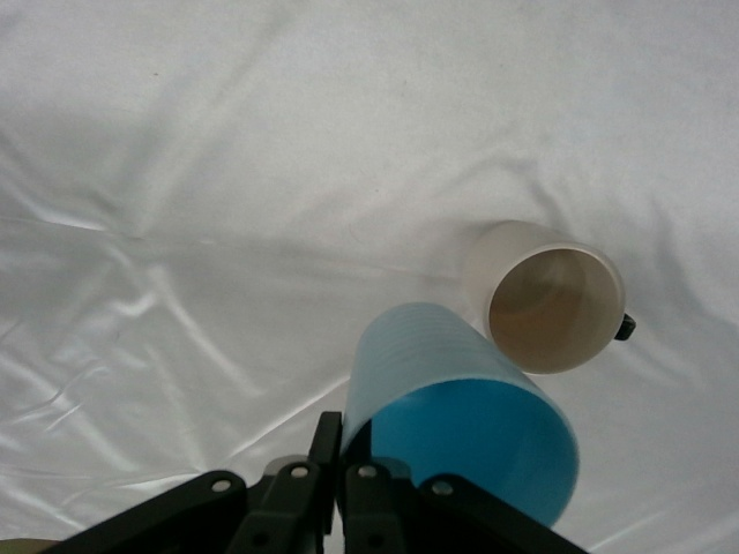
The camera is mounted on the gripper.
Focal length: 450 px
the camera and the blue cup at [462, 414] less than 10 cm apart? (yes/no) no
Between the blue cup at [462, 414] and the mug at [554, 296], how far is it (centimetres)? 19.3 cm
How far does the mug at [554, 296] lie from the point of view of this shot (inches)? 14.6 in
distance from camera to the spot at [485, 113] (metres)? 0.328 m
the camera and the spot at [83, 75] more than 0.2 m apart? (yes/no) yes
